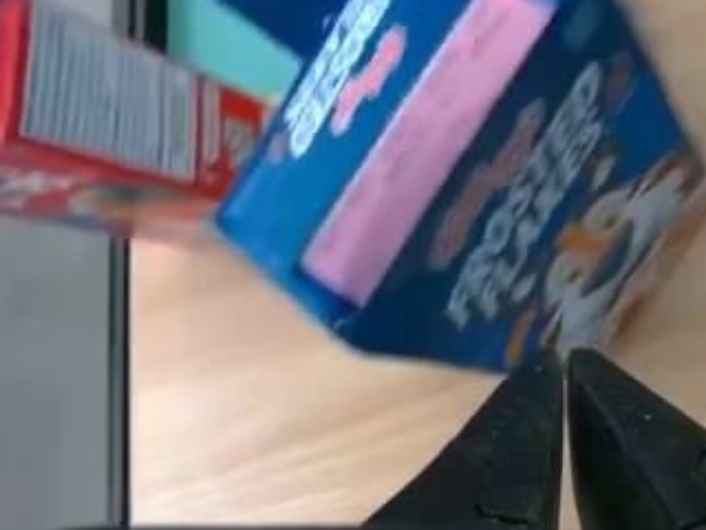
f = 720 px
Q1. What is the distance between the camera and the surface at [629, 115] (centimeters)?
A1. 13.3

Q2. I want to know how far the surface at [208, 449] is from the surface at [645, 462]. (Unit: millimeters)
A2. 252

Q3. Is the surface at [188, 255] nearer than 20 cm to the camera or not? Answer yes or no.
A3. no

